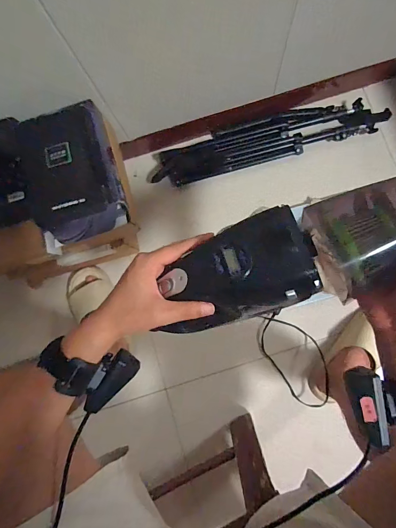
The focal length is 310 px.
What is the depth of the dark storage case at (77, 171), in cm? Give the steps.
Edges: (51, 112), (86, 239)
Actual size: about 24.5 cm
Apparent size = sqrt((86 - 51)^2 + (239 - 112)^2) = 132 px
Distance = focal length * actual size / apparent size = 310 * 24.5 / 132 = 57.5 cm
